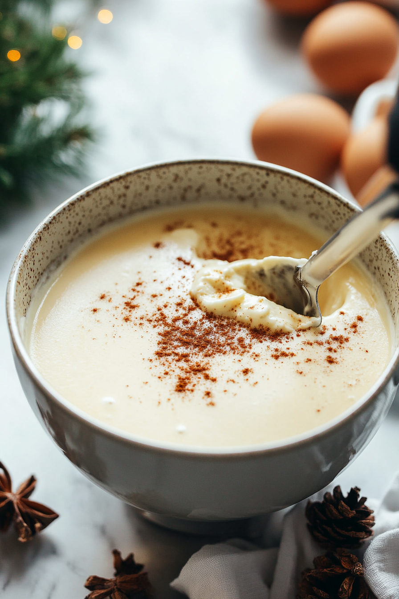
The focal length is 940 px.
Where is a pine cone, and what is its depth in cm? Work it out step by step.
Position in the image: (339, 519)
Edge pixels: (308, 520), (373, 518)
Size in the image = sqrt((373 - 308)**2 + (520 - 518)**2) = 65 px
True size ~ 2.4 cm
Distance from the camera = focal length * true size / size in the image = 940 * 2.4 / 65 = 34.7 cm
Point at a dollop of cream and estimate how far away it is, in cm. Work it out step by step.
Position in the image: (238, 295)
Edge pixels: (195, 276), (315, 319)
Size in the image = sqrt((315 - 195)**2 + (319 - 276)**2) = 127 px
True size ~ 4.9 cm
Distance from the camera = focal length * true size / size in the image = 940 * 4.9 / 127 = 36.3 cm
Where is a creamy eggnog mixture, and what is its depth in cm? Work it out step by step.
Position in the image: (205, 330)
Edge pixels: (28, 315), (390, 348)
Size in the image = sqrt((390 - 28)**2 + (348 - 315)**2) = 364 px
True size ~ 13.6 cm
Distance from the camera = focal length * true size / size in the image = 940 * 13.6 / 364 = 35.1 cm
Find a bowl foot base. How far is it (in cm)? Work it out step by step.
Position in the image: (210, 527)
Edge pixels: (140, 514), (263, 529)
Size in the image = sqrt((263 - 140)**2 + (529 - 514)**2) = 124 px
True size ~ 4.8 cm
Distance from the camera = focal length * true size / size in the image = 940 * 4.8 / 124 = 36.4 cm
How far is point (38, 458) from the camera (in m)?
0.393
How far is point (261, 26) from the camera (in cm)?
62.5
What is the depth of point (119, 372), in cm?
33.7
